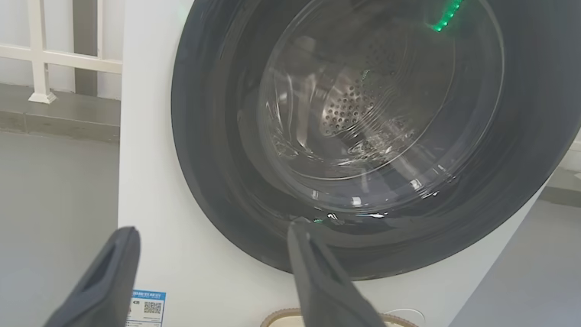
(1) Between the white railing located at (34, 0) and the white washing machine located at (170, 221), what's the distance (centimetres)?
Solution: 85.0
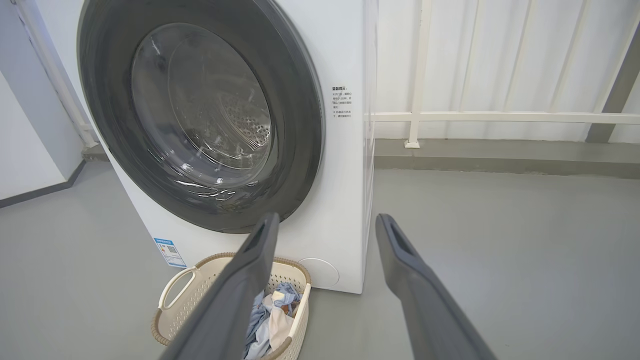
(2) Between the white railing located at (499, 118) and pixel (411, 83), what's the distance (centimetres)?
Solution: 40.9
